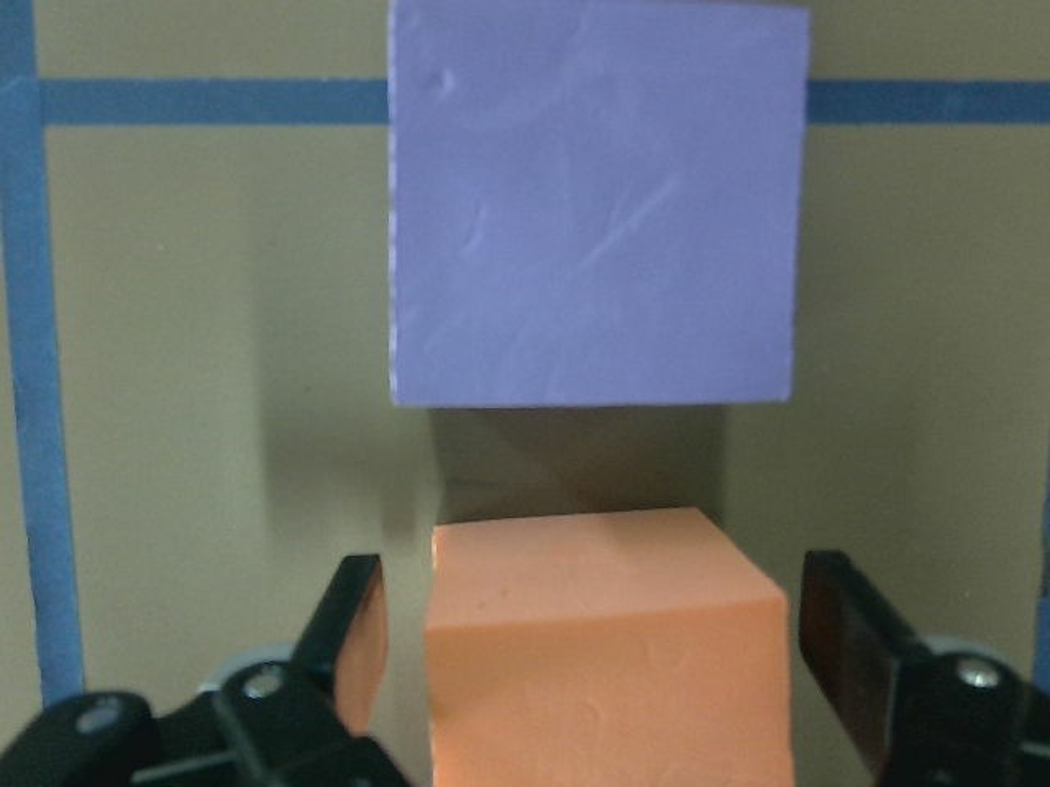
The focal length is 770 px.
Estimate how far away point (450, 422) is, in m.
0.177
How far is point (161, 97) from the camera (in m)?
0.165
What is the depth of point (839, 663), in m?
0.128
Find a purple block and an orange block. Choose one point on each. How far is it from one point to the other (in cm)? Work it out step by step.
Purple block: at (596, 156), depth ≈ 11.3 cm
Orange block: at (607, 648), depth ≈ 12.1 cm
Difference across the image ≈ 7.5 cm
Depth difference = 12.1 - 11.3 = 0.8 cm
Straight-line distance = sqrt(difference across the image^2 + depth difference^2) = sqrt(7.5^2 + 0.8^2) = 7.5 cm
